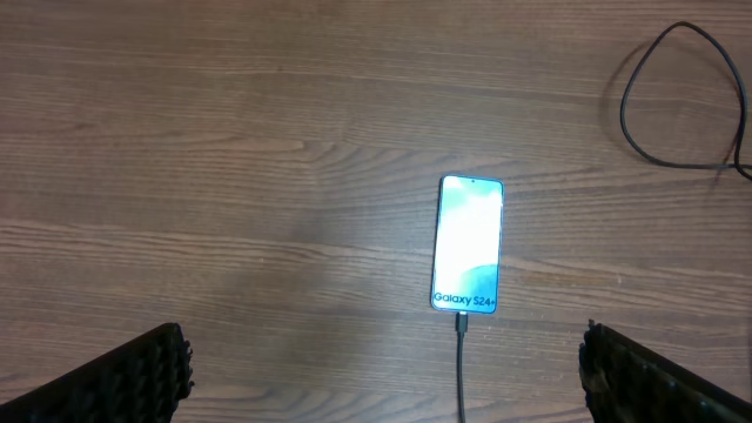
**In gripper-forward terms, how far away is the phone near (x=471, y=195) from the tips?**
34.6 centimetres

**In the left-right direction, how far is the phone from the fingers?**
11.2 centimetres right

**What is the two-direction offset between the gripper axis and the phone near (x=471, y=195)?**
11.2 centimetres right / 11.0 centimetres down

